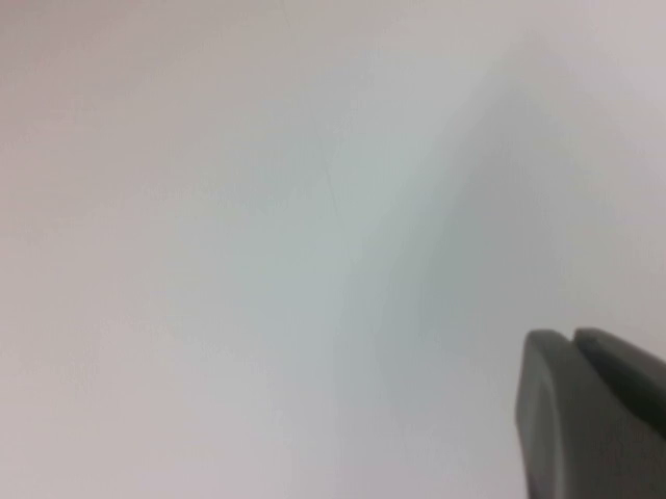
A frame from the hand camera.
Looking through the camera, the point at <578, 386> is about eighty-one millimetres away.
From the lens, the point at <632, 378> is about eighty-seven millimetres away.
Seen from the camera, the point at <645, 385> lies at a depth of eighty-five millimetres.
The estimated depth of the point at <572, 481> from the camera is forty-nine millimetres.
The camera is separated from the point at <556, 366> by ninety-one millimetres.
In camera coordinates, the point at <596, 365> has a depth of ninety-two millimetres.
Along the camera's viewing axis, the point at <586, 349> is one hundred one millimetres out.
